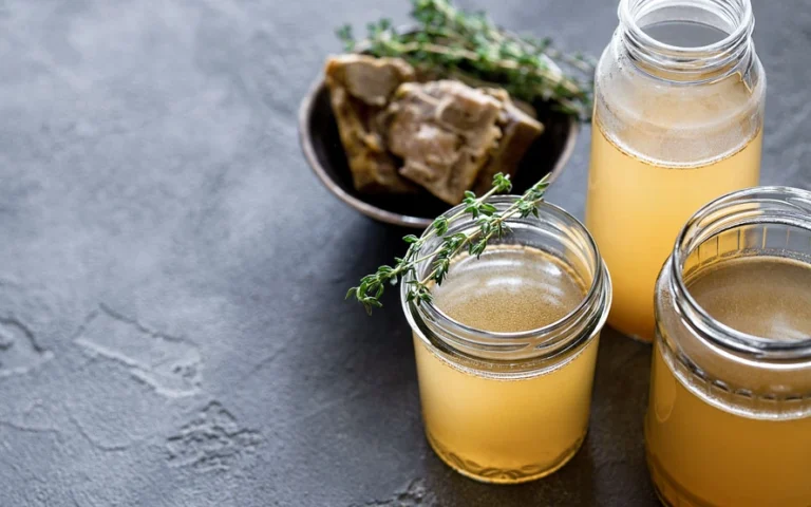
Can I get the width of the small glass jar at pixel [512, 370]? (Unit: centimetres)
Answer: approximately 7.6 cm
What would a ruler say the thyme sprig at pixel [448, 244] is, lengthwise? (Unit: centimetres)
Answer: approximately 8.9 cm
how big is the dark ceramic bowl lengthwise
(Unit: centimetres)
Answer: approximately 12.2 cm
